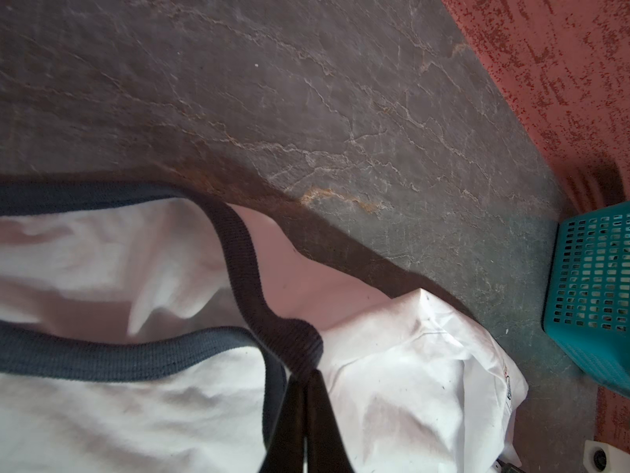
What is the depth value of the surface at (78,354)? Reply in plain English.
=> Approximately 4.6 inches.
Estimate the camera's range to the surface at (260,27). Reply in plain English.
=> It's 7.1 inches away.
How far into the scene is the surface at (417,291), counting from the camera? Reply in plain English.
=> Maybe 9.0 inches.
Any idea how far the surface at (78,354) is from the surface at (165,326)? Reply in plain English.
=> About 1.4 inches, straight-line.
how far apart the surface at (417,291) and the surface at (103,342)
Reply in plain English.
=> 8.5 inches
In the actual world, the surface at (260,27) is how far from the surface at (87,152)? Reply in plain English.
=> Estimated: 5.2 inches.
